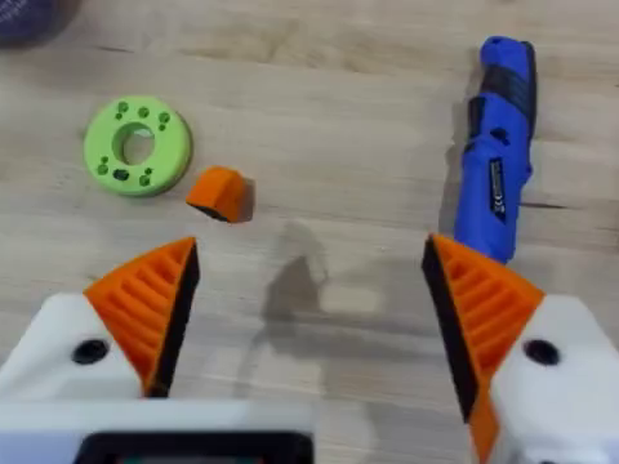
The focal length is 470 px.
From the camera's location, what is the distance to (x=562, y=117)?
41.2 centimetres

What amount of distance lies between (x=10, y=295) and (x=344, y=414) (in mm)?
307

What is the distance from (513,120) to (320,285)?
20.6cm

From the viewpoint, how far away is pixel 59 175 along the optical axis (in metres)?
0.423

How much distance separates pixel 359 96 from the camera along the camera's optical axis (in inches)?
16.59

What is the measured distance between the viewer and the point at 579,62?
1.370 feet

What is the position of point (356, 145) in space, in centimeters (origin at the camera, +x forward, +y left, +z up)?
(41.6, -4.1, 7.7)

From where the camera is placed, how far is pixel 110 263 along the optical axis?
412 millimetres

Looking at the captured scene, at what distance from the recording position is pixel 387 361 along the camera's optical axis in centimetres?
39.5

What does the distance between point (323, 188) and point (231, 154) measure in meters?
0.088

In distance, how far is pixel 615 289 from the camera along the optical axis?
39.4 centimetres

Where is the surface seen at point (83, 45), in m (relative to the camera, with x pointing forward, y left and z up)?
(0.438, 0.212, 0.175)

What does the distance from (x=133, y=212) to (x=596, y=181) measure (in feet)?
1.319

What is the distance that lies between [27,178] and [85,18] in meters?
0.161

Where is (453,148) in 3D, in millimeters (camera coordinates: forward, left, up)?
(413, -125, 73)

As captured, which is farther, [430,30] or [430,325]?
[430,30]

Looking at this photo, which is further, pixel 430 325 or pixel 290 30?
pixel 290 30

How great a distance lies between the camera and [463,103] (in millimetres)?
417

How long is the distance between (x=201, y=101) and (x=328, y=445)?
31.8cm

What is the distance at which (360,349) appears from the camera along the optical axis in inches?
15.62
